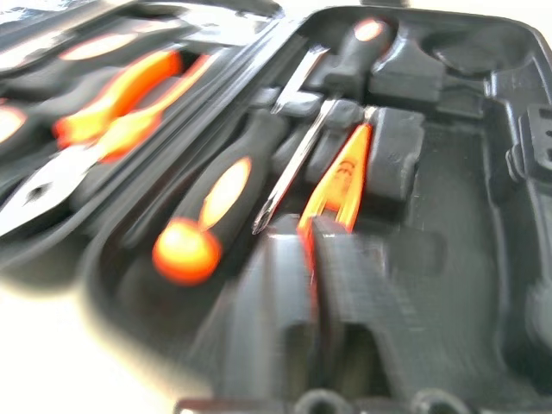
The slim orange tester screwdriver at 338,182 lies at roughly 13.7 centimetres from the camera.
In the depth comparison of the point at 367,185 and the point at 217,80, the closer one is the point at 367,185.
The camera depth at the point at 414,185 is 14.9 centimetres.
The distance of the point at 367,185 from the point at 217,80 is about 10.1 centimetres.
From the lens, the point at 84,66 is about 20.3 centimetres away.
